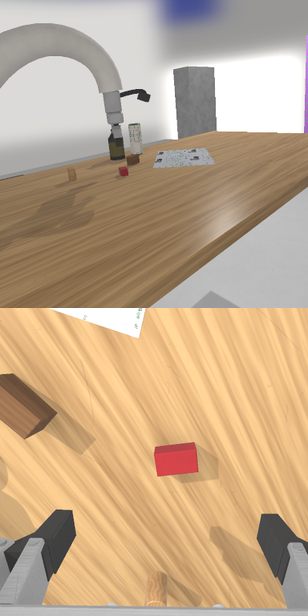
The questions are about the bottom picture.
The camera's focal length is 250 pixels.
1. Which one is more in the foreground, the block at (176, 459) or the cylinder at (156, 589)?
the block
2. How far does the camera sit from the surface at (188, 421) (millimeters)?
approx. 224 millimeters
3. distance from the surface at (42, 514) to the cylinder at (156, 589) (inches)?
approx. 5.8 inches
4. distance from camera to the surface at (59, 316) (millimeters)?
approx. 199 millimeters
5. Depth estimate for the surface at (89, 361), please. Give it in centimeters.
approx. 21.0 centimeters
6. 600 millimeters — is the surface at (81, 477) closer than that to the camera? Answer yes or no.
yes
